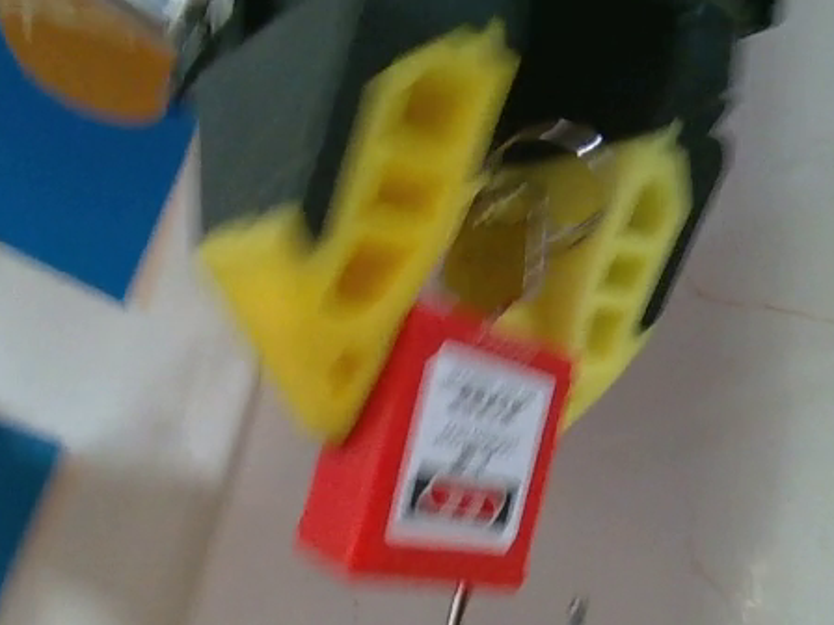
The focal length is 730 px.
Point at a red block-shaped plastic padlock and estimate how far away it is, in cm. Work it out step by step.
Location: (429, 495)
Endpoints: (405, 579), (466, 315)
Span in pixels = sqrt((466 - 405)**2 + (579 - 315)**2) = 271 px
Physical span ~ 4.3 cm
Depth = focal length * physical span / span in pixels = 730 * 4.3 / 271 = 11.6 cm
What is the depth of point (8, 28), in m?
0.59
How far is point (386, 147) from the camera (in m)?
0.10
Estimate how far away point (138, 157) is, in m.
0.64
